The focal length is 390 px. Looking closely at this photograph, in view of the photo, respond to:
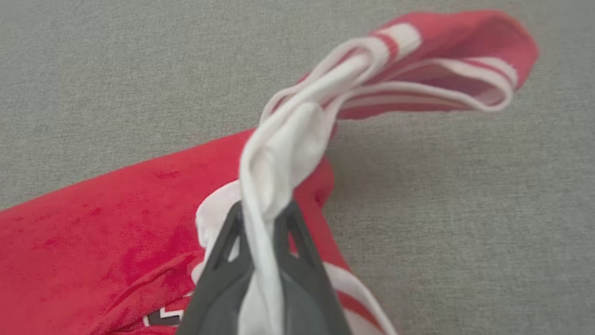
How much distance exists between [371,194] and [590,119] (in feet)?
0.35

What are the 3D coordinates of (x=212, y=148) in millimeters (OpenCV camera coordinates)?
(-45, -10, 199)

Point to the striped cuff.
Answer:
(446, 67)

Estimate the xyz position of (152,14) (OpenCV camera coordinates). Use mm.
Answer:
(-109, -115, 275)

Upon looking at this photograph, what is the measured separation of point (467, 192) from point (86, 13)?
30.4cm

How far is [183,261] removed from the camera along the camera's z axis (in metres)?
0.17

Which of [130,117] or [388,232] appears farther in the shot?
[130,117]

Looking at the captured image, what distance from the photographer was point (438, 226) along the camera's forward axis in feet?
0.58

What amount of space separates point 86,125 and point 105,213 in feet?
0.25

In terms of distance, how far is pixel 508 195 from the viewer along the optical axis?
0.581ft

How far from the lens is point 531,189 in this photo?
0.18 meters

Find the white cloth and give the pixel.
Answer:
(290, 138)

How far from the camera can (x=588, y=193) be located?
17.3cm

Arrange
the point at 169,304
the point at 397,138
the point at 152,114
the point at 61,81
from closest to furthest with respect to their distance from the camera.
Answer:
the point at 169,304, the point at 397,138, the point at 152,114, the point at 61,81

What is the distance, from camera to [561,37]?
211 mm

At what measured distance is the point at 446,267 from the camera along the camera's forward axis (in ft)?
0.55

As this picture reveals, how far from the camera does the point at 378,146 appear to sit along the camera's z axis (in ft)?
0.64

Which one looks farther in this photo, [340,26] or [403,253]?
[340,26]

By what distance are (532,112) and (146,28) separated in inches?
9.60
